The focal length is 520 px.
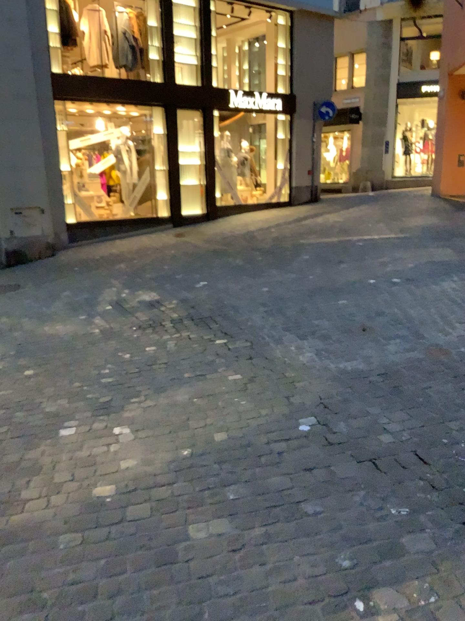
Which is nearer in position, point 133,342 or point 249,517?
point 249,517

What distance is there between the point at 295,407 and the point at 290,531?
111cm

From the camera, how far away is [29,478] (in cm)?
253

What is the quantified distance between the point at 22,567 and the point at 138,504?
0.50 metres

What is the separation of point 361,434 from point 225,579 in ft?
3.74

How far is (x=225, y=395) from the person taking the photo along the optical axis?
10.9 ft

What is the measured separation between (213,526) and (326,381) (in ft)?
5.09

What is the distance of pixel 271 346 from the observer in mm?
4141

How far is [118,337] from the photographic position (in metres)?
4.83

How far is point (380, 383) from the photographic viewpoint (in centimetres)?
324

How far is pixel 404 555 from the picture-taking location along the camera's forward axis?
1795 mm

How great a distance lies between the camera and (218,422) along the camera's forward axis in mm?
2957

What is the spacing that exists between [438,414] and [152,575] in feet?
5.64

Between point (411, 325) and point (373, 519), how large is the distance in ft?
8.31

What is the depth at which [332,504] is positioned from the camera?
2102 mm

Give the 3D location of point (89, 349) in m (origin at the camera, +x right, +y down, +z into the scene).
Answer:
(-1.26, 0.40, 4.58)

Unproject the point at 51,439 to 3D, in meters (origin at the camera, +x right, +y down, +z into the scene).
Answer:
(-1.02, 0.77, 2.92)

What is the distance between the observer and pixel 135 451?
2689 millimetres

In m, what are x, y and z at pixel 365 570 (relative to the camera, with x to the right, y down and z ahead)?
(0.45, 0.90, 1.75)
